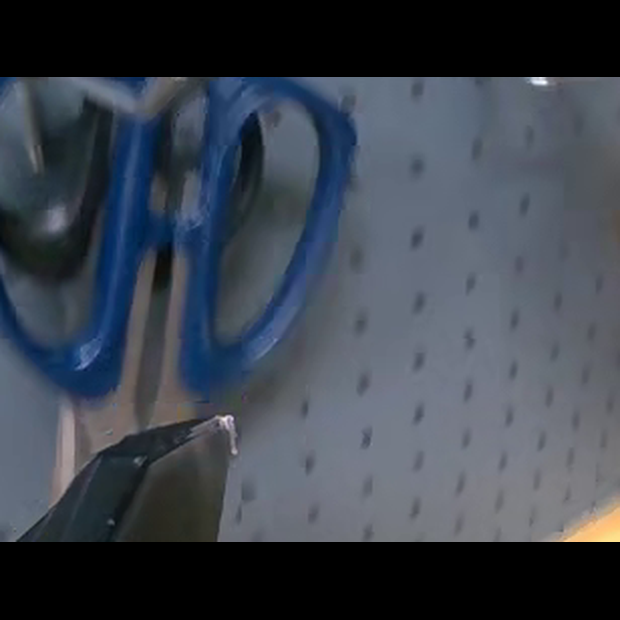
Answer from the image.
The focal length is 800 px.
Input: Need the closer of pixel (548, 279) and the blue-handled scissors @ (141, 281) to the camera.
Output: the blue-handled scissors @ (141, 281)
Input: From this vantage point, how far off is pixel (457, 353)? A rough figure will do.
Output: approx. 30 centimeters
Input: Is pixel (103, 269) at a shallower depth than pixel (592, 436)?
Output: yes
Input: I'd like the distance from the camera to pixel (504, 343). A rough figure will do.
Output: approx. 31 centimeters
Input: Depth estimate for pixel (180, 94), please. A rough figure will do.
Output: approx. 18 centimeters
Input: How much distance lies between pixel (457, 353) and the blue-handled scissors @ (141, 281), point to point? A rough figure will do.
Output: approx. 15 centimeters
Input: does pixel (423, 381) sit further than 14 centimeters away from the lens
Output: yes
